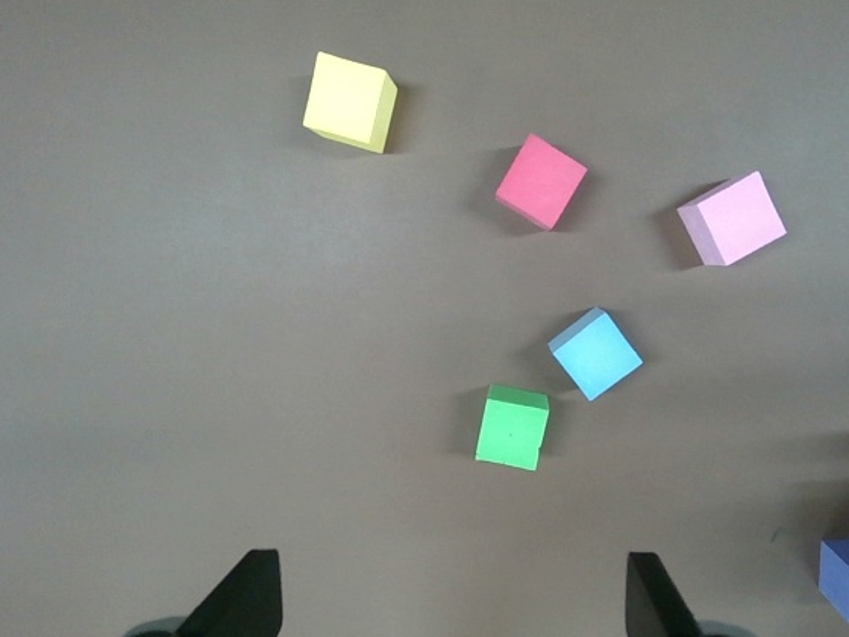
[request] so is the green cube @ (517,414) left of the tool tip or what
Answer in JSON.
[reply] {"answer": false}
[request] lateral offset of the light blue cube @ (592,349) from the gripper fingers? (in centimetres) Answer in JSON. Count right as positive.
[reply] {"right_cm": 10.4}
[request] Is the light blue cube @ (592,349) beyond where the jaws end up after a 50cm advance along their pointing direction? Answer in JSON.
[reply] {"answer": false}
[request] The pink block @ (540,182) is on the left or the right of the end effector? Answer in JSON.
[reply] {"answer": "right"}
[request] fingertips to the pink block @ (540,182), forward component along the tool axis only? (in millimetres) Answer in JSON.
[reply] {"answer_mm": 369}
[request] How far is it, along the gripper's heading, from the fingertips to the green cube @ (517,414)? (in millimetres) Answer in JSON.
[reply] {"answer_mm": 389}
